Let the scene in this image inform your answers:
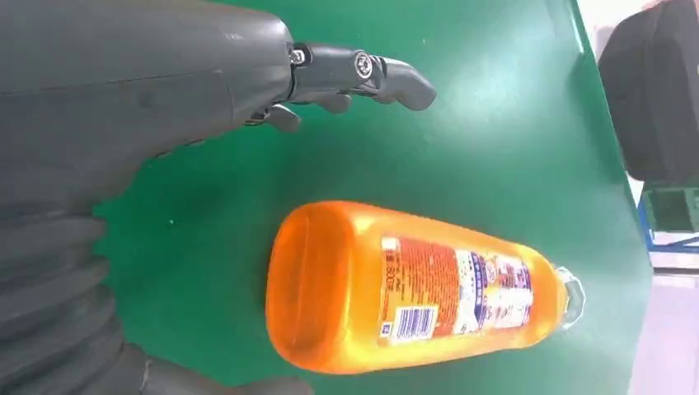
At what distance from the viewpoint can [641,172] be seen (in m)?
0.532
